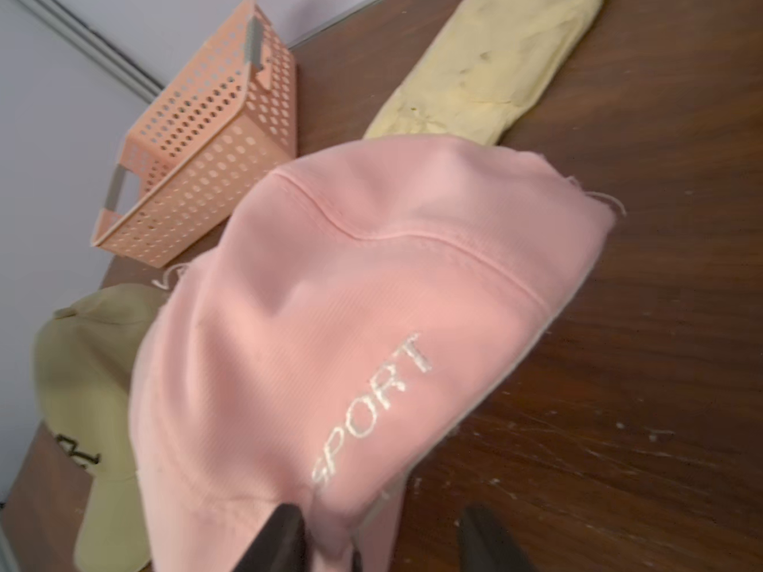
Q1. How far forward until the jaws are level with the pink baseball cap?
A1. 0.6 inches

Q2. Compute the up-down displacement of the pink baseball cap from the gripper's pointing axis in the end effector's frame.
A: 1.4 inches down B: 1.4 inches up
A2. B: 1.4 inches up

